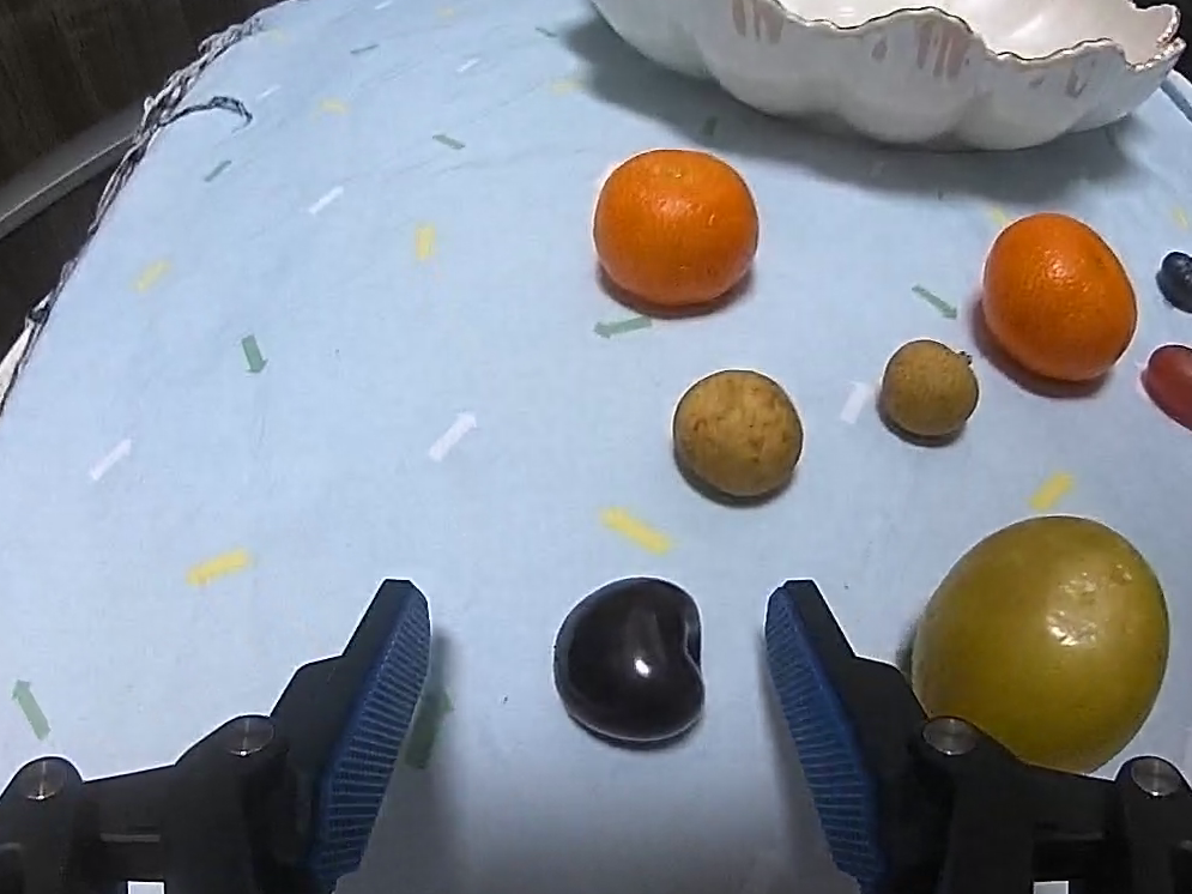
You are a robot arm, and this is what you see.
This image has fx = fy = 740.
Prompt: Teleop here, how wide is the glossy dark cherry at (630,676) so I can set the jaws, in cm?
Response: It measures about 2.5 cm.

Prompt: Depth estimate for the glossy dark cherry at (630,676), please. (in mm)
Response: Roughly 114 mm.

